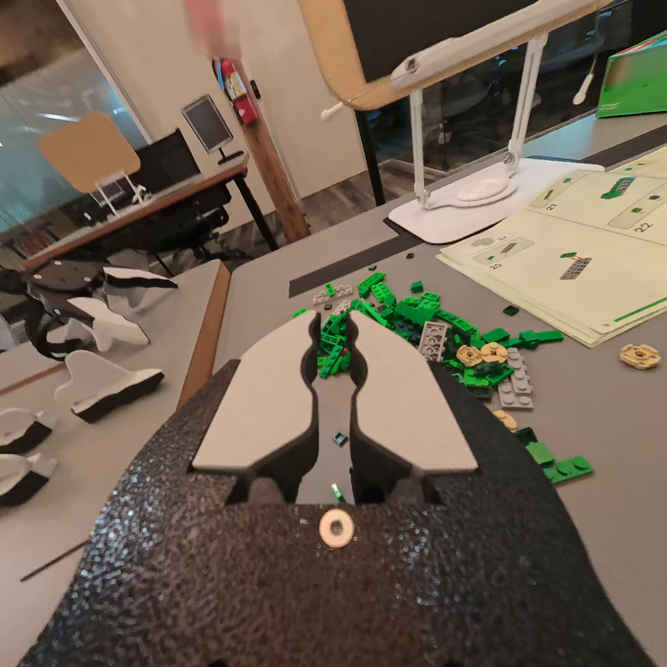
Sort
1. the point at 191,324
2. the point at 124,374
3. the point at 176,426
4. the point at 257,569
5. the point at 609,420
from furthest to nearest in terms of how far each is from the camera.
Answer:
the point at 191,324 > the point at 124,374 > the point at 609,420 > the point at 176,426 > the point at 257,569

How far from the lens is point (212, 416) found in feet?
0.246

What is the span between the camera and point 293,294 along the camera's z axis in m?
0.365

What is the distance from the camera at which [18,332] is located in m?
3.417

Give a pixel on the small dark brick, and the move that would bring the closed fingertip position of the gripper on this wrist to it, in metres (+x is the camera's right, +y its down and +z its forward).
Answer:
(339,438), offset (0.004, 0.081, 0.048)

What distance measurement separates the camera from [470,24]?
0.268 metres

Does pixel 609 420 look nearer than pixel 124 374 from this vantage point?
Yes

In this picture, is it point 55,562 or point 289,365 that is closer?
point 289,365

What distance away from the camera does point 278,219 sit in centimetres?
327.6

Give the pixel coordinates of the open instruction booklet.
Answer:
(559,253)

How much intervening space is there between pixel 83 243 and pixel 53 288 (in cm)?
141.4

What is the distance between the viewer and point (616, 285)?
0.207 meters

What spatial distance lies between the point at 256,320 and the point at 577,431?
0.309 meters

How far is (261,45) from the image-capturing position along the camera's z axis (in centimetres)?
272.0

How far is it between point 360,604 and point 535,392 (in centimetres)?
17.8

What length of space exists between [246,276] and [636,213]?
0.459 m

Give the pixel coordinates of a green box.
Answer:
(635, 79)

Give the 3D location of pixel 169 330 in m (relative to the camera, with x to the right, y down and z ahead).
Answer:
(-0.201, -0.004, 0.343)

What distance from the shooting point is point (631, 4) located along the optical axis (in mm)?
784

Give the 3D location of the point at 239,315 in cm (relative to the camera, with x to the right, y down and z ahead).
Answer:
(-12.6, -2.4, 37.5)
